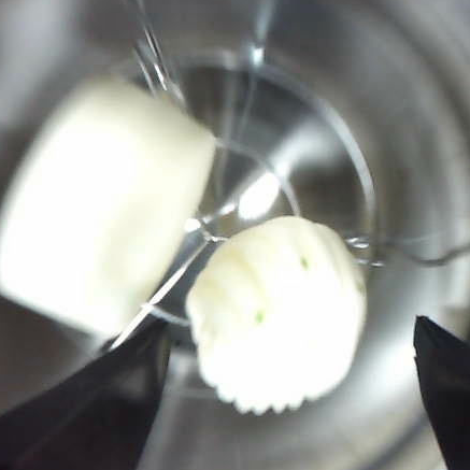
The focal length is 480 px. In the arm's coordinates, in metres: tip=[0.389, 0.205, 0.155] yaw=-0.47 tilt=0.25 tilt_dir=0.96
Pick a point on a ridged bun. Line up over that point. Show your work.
Ridged bun: at (276, 311)
Going straight down, the gripper lands at: (294, 326)
Offset right in the image ≈ -0.005 m
Offset up in the image ≈ 0.004 m
Image right, in the arm's axes = (cos(yaw), sin(yaw)) = (cos(-0.47), sin(-0.47)) = (0.892, -0.453)
Image up, in the arm's axes = (-sin(yaw), cos(yaw)) = (0.453, 0.892)
Move = offset right * image right + offset up * image up = -0.005 * (0.892, -0.453) + 0.004 * (0.453, 0.892) = (-0.003, 0.006) m
Goal = tip + move = (0.389, 0.205) + (-0.003, 0.006) = (0.386, 0.211) m
Distance to move = sqrt((-0.003)^2 + 0.006^2) = 0.007 m
Lined up before moving (within 0.02 m)? 0.007 < 0.02, so yes
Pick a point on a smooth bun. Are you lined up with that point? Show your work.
Smooth bun: at (100, 202)
Going straight down, the gripper lands at: (294, 326)
Offset right in the image ≈ -0.046 m
Offset up in the image ≈ 0.034 m
Image right, in the arm's axes = (cos(yaw), sin(yaw)) = (cos(-0.47), sin(-0.47)) = (0.892, -0.453)
Image up, in the arm's axes = (-sin(yaw), cos(yaw)) = (0.453, 0.892)
Move = offset right * image right + offset up * image up = -0.046 * (0.892, -0.453) + 0.034 * (0.453, 0.892) = (-0.026, 0.051) m
Goal = tip + move = (0.389, 0.205) + (-0.026, 0.051) = (0.363, 0.256) m
Distance to move = sqrt((-0.026)^2 + 0.051^2) = 0.057 m
Lined up (within 0.02 m)? 0.057 >= 0.02, so no
